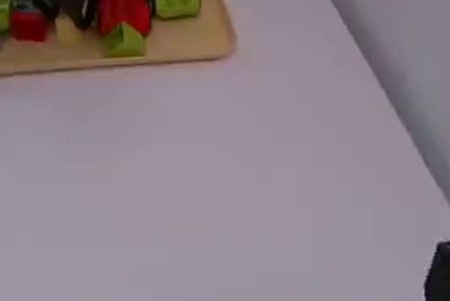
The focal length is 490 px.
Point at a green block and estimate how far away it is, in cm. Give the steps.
Location: (125, 43)
Edge pixels: (105, 39), (143, 39)
Size in pixels = 143 - 105 = 38 px
Real size: about 4.3 cm
Distance from the camera = focal length * real size / size in pixels = 490 * 4.3 / 38 = 55.4 cm
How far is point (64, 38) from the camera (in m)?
0.56
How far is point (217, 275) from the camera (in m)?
0.40
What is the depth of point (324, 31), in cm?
61.7
